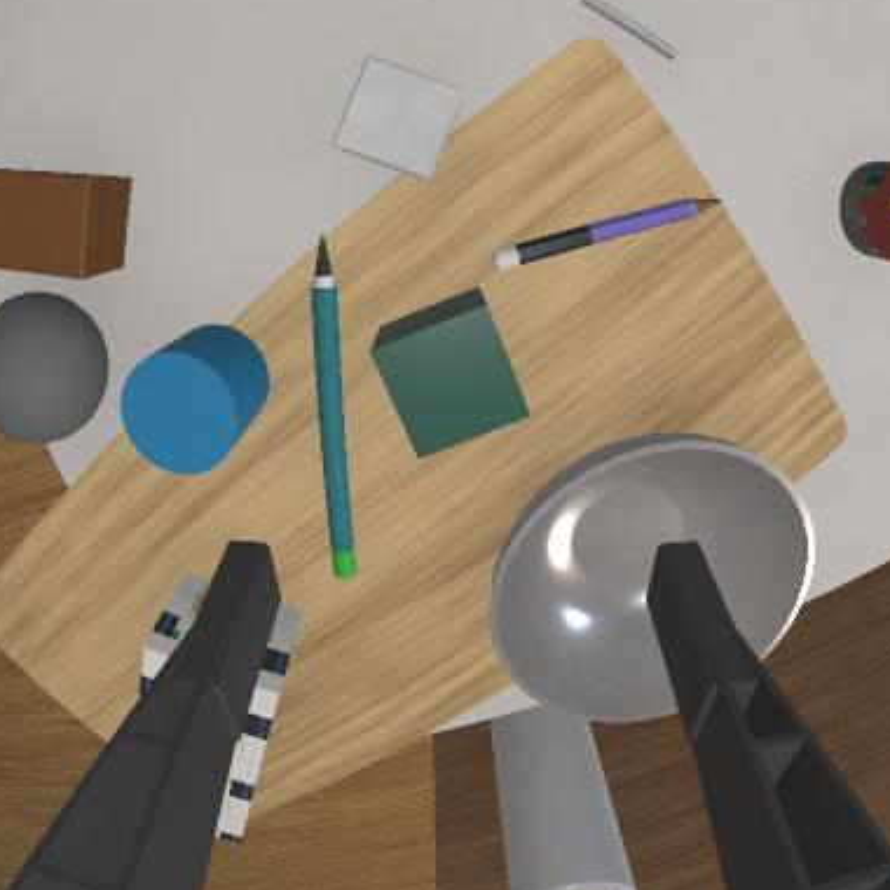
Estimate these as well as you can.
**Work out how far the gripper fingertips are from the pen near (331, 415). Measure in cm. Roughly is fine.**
It measures 12 centimetres.

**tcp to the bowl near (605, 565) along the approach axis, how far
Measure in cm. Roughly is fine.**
Looks like 11 centimetres.

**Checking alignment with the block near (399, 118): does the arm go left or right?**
Left!

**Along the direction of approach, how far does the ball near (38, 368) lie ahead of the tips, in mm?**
Roughly 71 millimetres.

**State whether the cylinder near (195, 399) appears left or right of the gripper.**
Left, I think.

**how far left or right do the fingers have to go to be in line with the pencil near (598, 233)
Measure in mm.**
For the pencil near (598, 233): 49 millimetres to the right.

